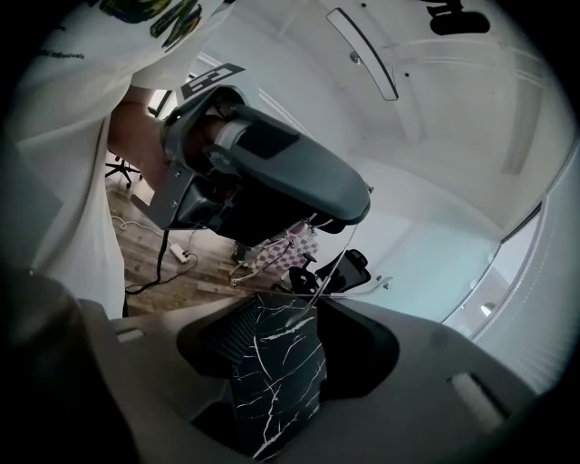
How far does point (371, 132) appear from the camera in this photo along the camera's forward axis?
2747 mm

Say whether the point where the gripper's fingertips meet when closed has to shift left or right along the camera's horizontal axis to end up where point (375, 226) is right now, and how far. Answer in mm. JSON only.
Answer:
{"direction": "right", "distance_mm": 1375}

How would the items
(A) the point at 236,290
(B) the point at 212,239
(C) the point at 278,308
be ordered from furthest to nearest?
(B) the point at 212,239 > (A) the point at 236,290 > (C) the point at 278,308

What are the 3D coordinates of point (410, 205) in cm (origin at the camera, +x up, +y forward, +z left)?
(37.8, 164.6, -182.4)

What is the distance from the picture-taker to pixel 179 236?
4.847 ft

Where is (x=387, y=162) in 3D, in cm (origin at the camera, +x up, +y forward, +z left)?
(133.6, 219.1, -194.0)

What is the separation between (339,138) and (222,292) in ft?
12.160

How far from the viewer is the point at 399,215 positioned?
67.97 inches

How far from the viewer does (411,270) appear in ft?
4.406

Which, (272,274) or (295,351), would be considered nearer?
(295,351)

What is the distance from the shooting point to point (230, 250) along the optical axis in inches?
77.01

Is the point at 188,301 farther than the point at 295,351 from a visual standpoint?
Yes

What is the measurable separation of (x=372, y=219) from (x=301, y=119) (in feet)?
7.821

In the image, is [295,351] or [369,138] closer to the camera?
[295,351]

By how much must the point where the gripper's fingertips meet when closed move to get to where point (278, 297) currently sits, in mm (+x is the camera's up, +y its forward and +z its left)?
(-328, 618, 52)

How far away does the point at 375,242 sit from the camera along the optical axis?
184.3cm

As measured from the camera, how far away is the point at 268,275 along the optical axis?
2031mm

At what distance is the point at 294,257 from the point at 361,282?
92.0 cm

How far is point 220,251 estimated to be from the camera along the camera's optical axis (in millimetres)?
1796

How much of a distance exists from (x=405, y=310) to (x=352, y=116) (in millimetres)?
3909

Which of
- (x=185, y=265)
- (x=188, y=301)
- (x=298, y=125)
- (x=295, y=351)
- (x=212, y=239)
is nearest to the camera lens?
(x=295, y=351)

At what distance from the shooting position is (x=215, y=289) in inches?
50.35

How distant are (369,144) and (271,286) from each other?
3699 millimetres

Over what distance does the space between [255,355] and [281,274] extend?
168.7 centimetres

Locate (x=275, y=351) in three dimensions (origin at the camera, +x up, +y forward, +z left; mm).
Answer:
(-480, 436, 55)

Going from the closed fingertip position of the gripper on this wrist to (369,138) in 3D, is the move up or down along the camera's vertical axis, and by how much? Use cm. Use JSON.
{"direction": "up", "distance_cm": 236.9}

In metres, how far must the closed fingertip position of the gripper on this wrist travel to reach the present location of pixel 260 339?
0.523
